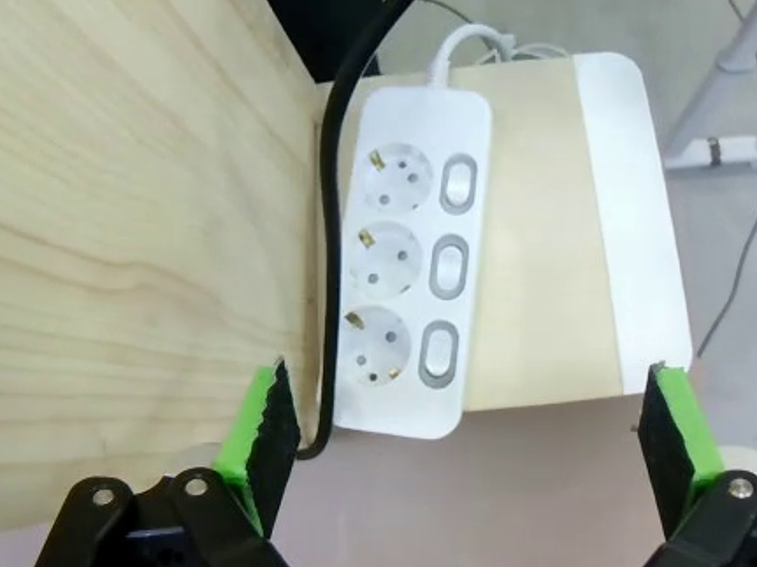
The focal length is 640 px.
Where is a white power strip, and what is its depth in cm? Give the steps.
Location: (418, 167)
Endpoints: (391, 435), (426, 89)
Apparent span = sqrt((426 - 391)**2 + (435 - 89)**2) = 348 px
True span ~ 17.6 cm
Distance from the camera = focal length * true span / apparent span = 640 * 17.6 / 348 = 32.4 cm
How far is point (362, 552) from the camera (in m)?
0.350
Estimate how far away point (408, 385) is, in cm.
29.0
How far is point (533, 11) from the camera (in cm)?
148.7
